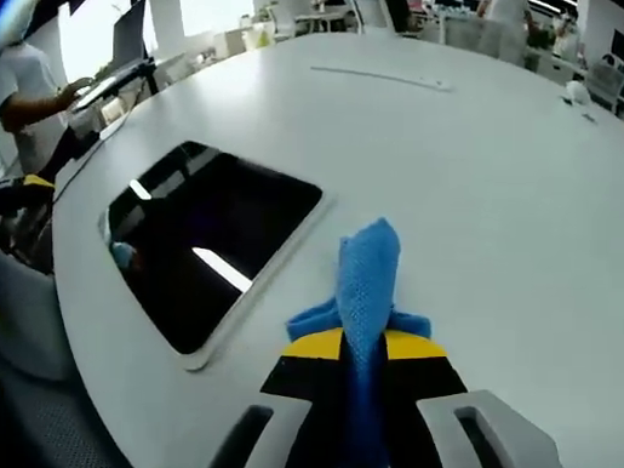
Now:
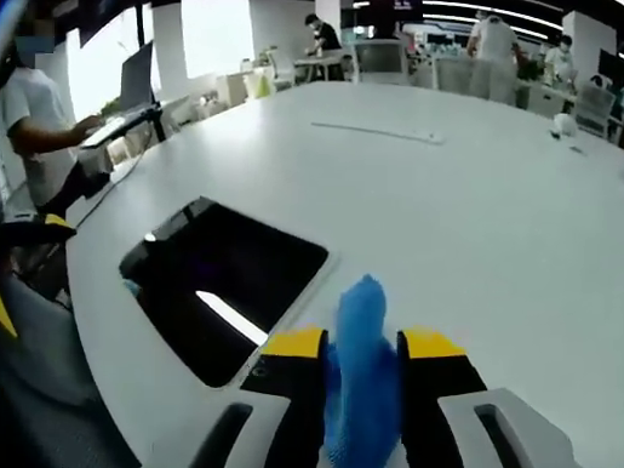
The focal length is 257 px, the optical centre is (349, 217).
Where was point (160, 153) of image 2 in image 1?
[152, 105]
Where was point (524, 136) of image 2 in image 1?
[534, 96]
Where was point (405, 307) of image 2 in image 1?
[412, 256]
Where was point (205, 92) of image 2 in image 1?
[202, 50]
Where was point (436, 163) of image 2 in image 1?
[445, 109]
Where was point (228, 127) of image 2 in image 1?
[225, 75]
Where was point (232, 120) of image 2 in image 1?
[229, 69]
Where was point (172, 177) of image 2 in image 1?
[164, 126]
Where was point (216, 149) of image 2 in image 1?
[211, 96]
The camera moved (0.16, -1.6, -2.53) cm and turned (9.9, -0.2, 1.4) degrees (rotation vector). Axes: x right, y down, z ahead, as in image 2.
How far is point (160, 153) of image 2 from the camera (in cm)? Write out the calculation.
Match in image 1: (152, 105)
Lens distortion: too large to triangulate
Depth by eye: about 53.5 cm
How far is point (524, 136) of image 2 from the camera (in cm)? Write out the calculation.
Match in image 1: (534, 96)
Lens distortion: too large to triangulate
Depth by eye: about 51.3 cm
